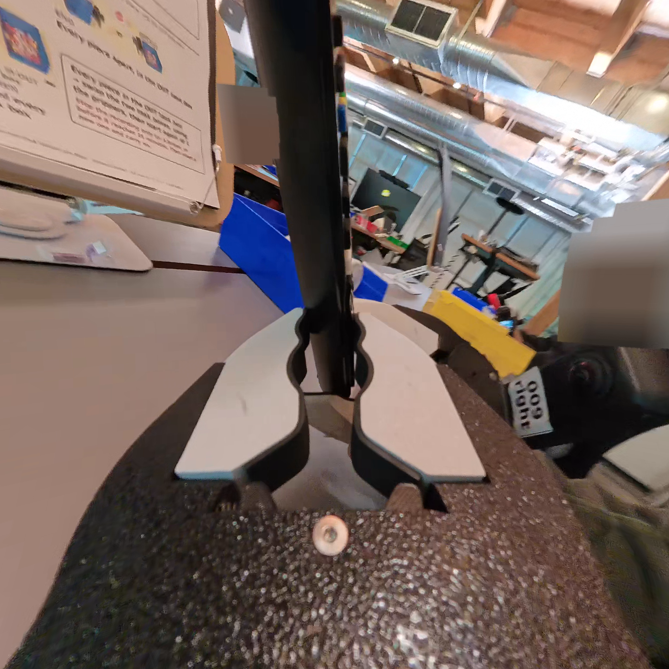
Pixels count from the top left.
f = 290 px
- How distant is the point at (159,532) from the point at (544,107) (centimetres)?
- approximately 419.4 cm
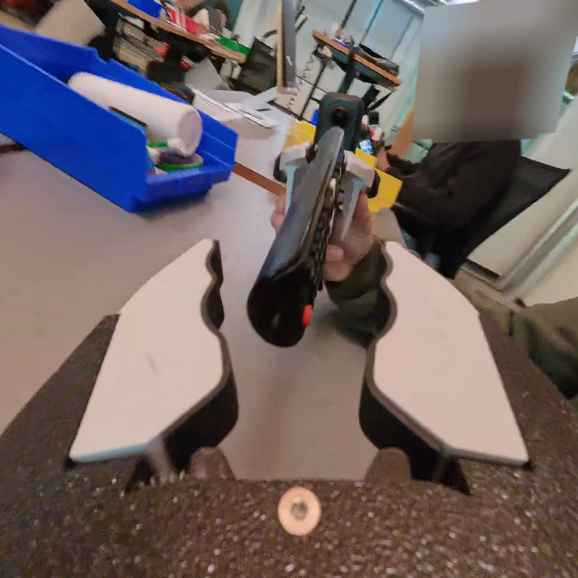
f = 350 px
- How distant is the point at (283,70) from the point at (230,376) (centimetres)?
- approximately 119.6 cm
